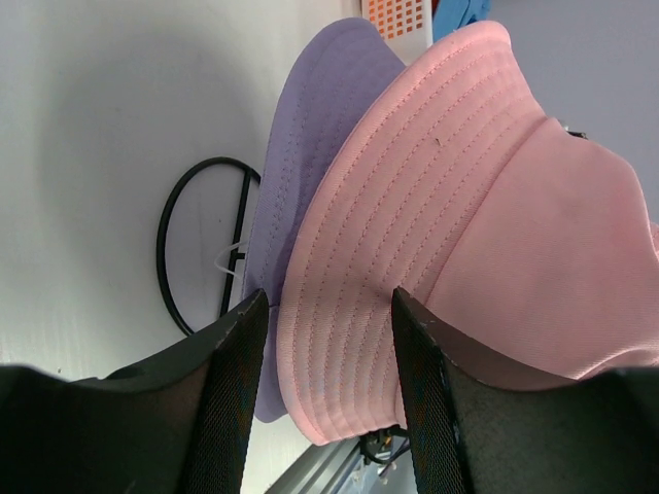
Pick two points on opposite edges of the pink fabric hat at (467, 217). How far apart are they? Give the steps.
True size: about 13.9 cm
Opposite edges: (290, 261), (635, 176)
Size in pixels = sqrt((635 - 290)^2 + (261 - 176)^2) = 355 px
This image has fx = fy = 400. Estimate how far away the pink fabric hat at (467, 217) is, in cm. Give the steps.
Distance = focal length * true size / size in pixels = 400 * 13.9 / 355 = 15.7 cm
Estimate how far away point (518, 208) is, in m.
0.156
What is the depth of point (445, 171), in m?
0.149
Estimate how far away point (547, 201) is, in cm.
15.6
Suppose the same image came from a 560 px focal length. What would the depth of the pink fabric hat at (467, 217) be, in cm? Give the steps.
Distance = focal length * true size / size in pixels = 560 * 13.9 / 355 = 21.9 cm
